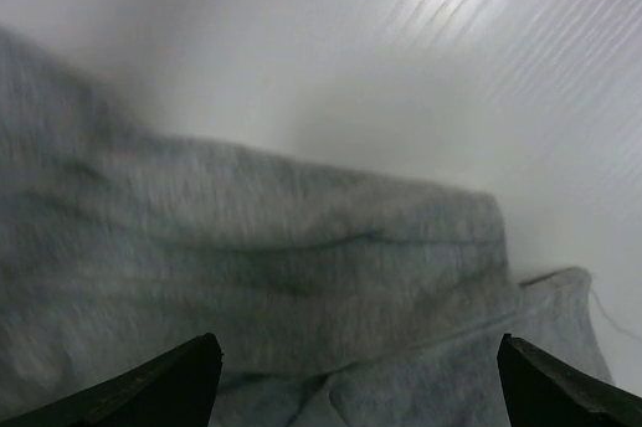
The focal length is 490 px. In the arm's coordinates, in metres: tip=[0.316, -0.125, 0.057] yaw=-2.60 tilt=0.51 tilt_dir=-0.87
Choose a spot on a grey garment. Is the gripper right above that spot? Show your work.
Grey garment: at (288, 273)
Going straight down, the gripper lands at: (370, 299)
Offset right in the picture ≈ -0.031 m
Offset up in the picture ≈ 0.009 m
Picture right, in the arm's axes = (cos(yaw), sin(yaw)) = (cos(-2.60), sin(-2.60)) = (-0.857, -0.516)
Picture up, in the arm's axes = (-sin(yaw), cos(yaw)) = (0.516, -0.857)
Move = offset right × picture right + offset up × picture up = -0.031 × (-0.857, -0.516) + 0.009 × (0.516, -0.857) = (0.031, 0.008) m
New position = tip + move = (0.316, -0.125) + (0.031, 0.008) = (0.347, -0.117) m
Distance to move = √(0.031² + 0.008²) = 0.032 m
Lined up (within 0.02 m)? 0.032 ≥ 0.02, so no
